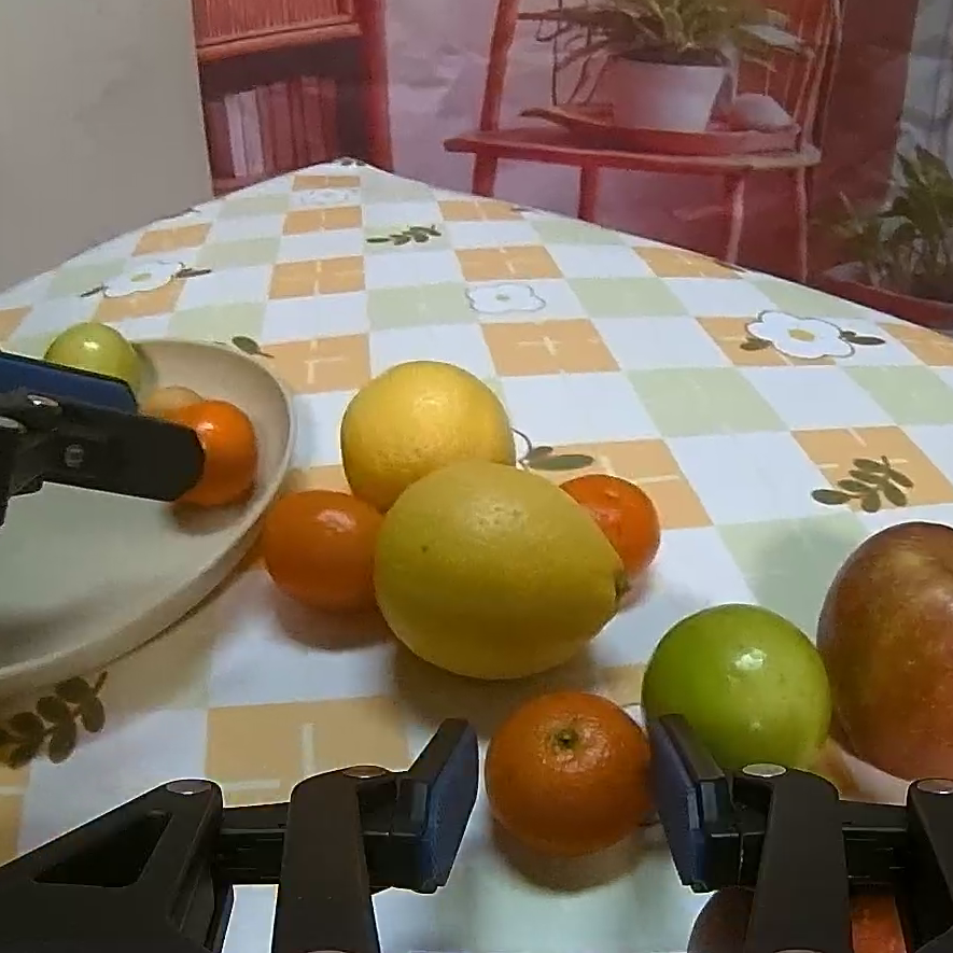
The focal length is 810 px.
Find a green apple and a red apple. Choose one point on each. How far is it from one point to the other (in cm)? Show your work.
Green apple: at (737, 687), depth ≈ 17.2 cm
Red apple: at (940, 649), depth ≈ 16.5 cm
Offset in the image plane ≈ 4.7 cm
Depth offset = 17.2 - 16.5 = 0.7 cm
Total distance = sqrt(offset in the image plane^2 + depth offset^2) = sqrt(4.7^2 + 0.7^2) = 4.8 cm
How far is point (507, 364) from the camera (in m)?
0.357
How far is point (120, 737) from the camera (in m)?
0.198
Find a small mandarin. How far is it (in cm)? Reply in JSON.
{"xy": [570, 770], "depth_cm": 14.6}
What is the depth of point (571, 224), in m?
0.516
